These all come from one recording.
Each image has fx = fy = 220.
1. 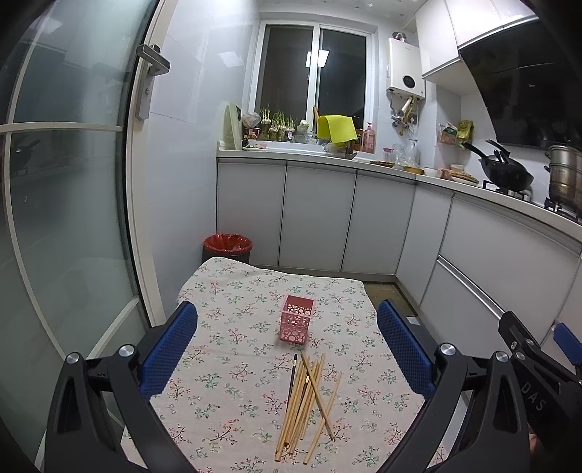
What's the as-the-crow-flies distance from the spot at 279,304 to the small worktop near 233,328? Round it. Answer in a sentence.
Measured in 3D, the distance from the spot at 279,304 to the small worktop near 233,328 is 0.17 metres.
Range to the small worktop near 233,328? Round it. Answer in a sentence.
From where the picture was taken, the small worktop near 233,328 is about 0.55 metres away.
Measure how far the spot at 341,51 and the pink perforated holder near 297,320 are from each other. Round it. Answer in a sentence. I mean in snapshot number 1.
As the crow flies, the spot at 341,51 to the pink perforated holder near 297,320 is 2.17 metres.
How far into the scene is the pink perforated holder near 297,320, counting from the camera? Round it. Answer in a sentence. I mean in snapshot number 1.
The range from the camera to the pink perforated holder near 297,320 is 0.49 metres.
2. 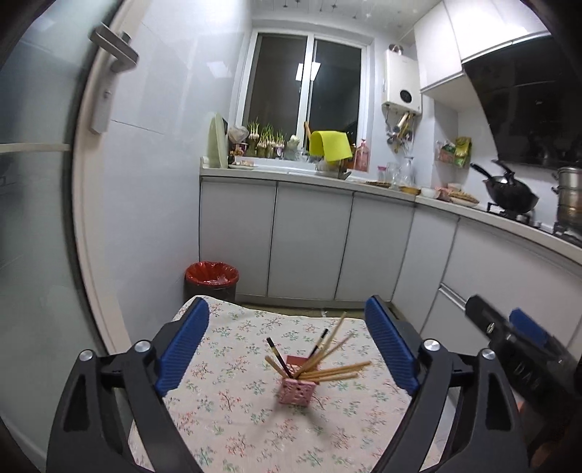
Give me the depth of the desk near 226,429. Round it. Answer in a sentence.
Along the camera's viewing axis, the desk near 226,429 is 0.31 metres out.
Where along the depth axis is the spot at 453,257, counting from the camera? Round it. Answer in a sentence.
The photo places the spot at 453,257 at a depth of 0.79 metres.
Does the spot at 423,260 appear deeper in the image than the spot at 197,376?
yep
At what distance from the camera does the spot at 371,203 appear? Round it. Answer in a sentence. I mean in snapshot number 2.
The spot at 371,203 appears at a camera distance of 1.12 metres.
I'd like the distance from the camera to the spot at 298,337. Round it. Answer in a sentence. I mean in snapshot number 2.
The z-distance from the camera to the spot at 298,337 is 0.62 metres.
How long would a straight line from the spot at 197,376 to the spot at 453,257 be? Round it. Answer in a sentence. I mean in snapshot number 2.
The Euclidean distance from the spot at 197,376 to the spot at 453,257 measures 1.04 metres.
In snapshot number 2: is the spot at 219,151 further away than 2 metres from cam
nope
